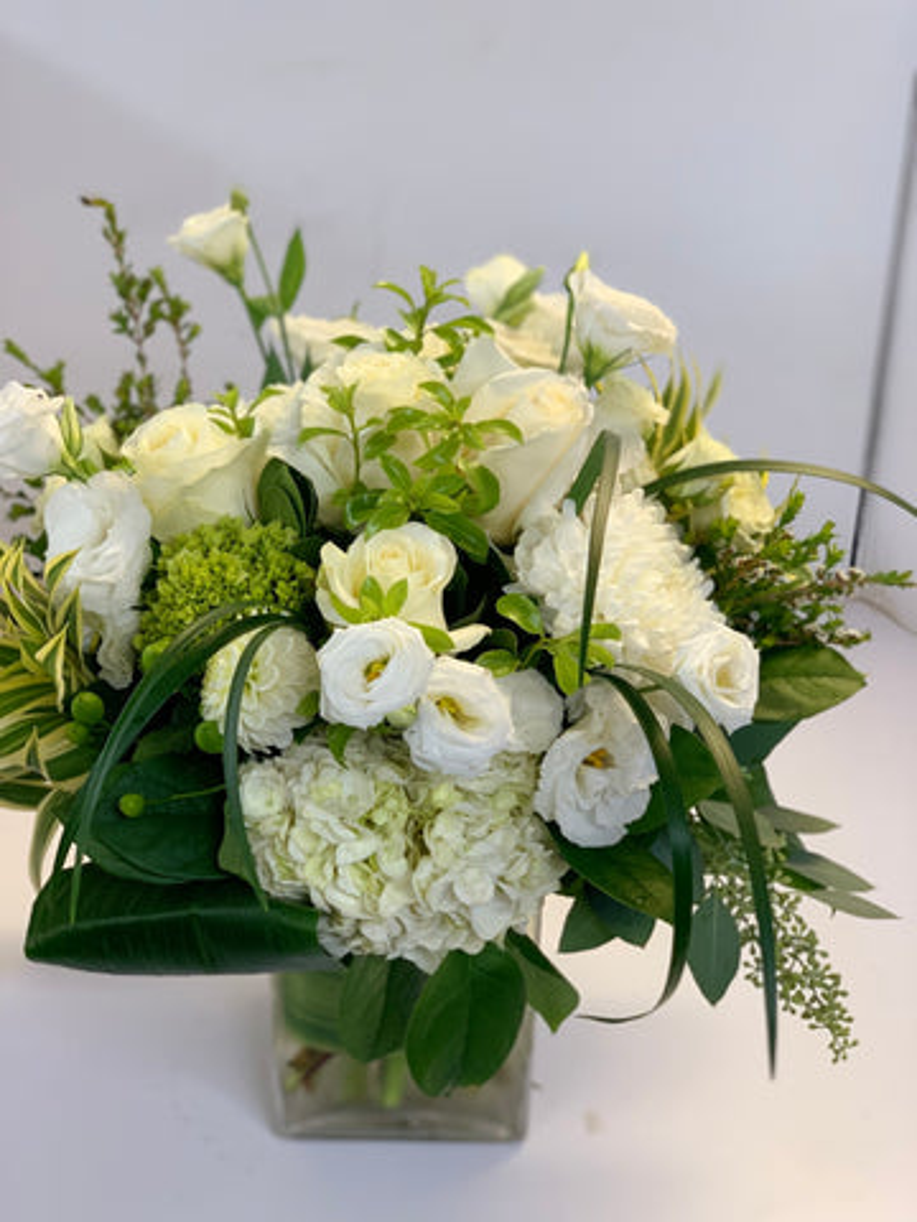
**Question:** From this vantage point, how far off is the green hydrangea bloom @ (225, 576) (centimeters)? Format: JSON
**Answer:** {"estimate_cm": 101.2}

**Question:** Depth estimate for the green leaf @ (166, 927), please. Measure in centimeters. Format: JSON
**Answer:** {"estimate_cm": 105.6}

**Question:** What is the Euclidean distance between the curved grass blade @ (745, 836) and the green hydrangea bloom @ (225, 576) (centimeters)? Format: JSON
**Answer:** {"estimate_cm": 24.4}

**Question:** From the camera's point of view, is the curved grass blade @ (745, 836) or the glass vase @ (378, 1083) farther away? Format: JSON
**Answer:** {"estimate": "glass vase"}

